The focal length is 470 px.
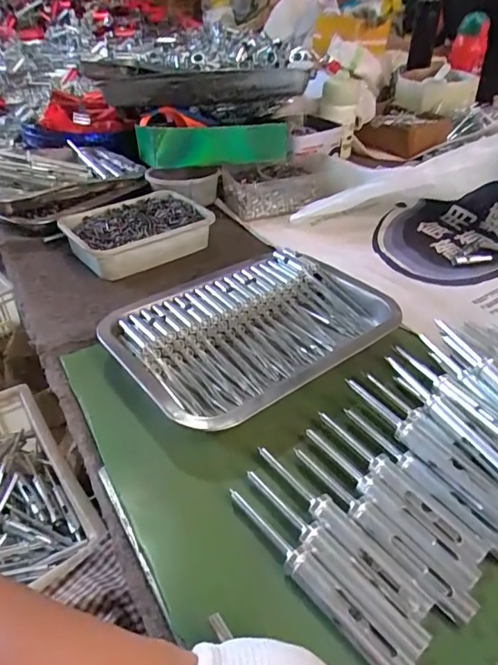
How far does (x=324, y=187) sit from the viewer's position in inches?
27.62

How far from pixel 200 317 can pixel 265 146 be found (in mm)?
420

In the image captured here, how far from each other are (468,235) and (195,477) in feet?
1.718

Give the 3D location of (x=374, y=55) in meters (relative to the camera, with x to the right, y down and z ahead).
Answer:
(0.320, -0.702, 1.196)

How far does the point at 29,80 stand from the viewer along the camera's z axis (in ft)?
3.562

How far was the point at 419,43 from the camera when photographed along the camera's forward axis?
1.294 meters

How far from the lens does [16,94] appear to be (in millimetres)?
1102

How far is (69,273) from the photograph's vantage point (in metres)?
0.570

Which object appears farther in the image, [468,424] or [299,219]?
[299,219]

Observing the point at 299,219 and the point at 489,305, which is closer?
the point at 489,305

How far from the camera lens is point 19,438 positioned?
2.629 ft

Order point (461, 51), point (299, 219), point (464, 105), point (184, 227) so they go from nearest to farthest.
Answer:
point (184, 227) < point (299, 219) < point (464, 105) < point (461, 51)

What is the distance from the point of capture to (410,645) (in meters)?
0.253

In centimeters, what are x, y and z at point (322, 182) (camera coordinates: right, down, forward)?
(11.0, -22.2, 69.9)

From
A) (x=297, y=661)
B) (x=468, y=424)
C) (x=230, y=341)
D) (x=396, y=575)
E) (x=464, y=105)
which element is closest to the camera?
(x=297, y=661)

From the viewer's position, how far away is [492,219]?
662 mm

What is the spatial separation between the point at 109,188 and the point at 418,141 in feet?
1.999

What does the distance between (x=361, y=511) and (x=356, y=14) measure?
1238 mm

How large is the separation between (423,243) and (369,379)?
301 millimetres

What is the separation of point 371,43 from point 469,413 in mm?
1120

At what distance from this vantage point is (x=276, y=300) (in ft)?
1.653

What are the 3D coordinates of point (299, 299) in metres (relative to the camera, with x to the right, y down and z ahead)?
(0.056, -0.036, 0.517)

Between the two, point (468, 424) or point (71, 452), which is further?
point (71, 452)
